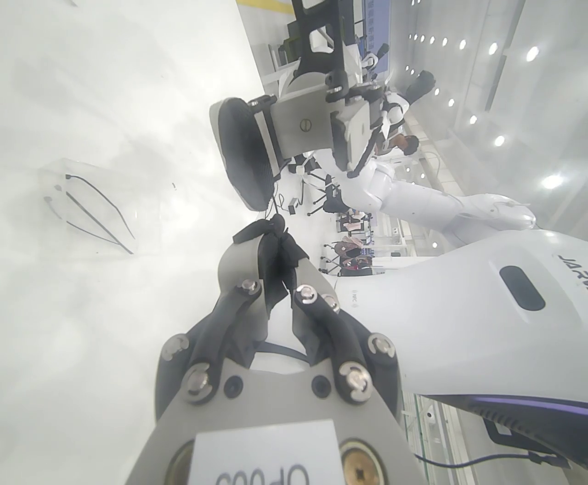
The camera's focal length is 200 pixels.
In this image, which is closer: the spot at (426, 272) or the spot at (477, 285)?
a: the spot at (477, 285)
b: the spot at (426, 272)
a
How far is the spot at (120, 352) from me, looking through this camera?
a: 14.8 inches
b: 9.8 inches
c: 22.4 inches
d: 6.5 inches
b
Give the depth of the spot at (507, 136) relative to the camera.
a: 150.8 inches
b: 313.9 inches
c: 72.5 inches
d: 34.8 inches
a
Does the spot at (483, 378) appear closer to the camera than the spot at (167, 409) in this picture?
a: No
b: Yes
a
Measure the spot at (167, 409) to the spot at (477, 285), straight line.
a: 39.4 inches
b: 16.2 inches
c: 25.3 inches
b
